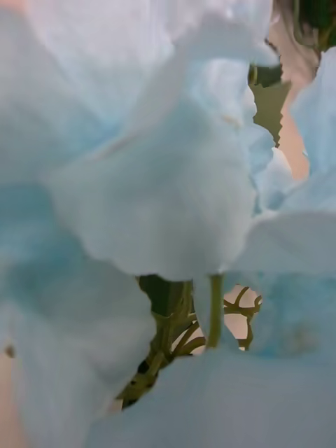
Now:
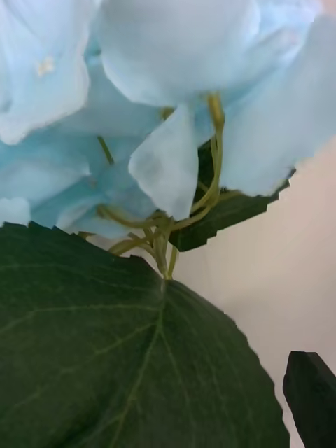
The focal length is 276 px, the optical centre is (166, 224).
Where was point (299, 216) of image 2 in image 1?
[285, 131]
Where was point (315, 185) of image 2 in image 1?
[285, 109]
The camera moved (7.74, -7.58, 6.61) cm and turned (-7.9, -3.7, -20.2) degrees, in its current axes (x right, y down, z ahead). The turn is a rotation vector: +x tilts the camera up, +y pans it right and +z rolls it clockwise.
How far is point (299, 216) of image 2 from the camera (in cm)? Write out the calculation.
Match in image 1: (285, 131)
Lens distortion: small
Without the rotation = (285, 131) rotated by (7.9, 3.7, 20.2) degrees = (347, 138)
Shift in y = 138 − 216 = -78 px
Pixels from centre = 138 − 224 = -86 px
Depth = (focal length × move down − pixels from centre × move ahead) ÷ shift = (276 × (-7.58) − (-86) × 6.61) ÷ (-78) = (-2092.08 − (-568.46)) ÷ (-78) = -1523.62 ÷ (-78) = 19.5 cm
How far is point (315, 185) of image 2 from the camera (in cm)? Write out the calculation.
Match in image 1: (285, 109)
Lens distortion: small
Without the rotation = (285, 109) rotated by (7.9, 3.7, 20.2) degrees = (358, 115)
Shift in y = 115 − 185 = -70 px
Pixels from centre = 115 − 224 = -109 px
Depth = (focal length × move down − pixels from centre × move ahead) ÷ shift = (276 × (-7.58) − (-109) × 6.61) ÷ (-70) = (-2092.08 − (-720.49)) ÷ (-70) = -1371.59 ÷ (-70) = 19.6 cm
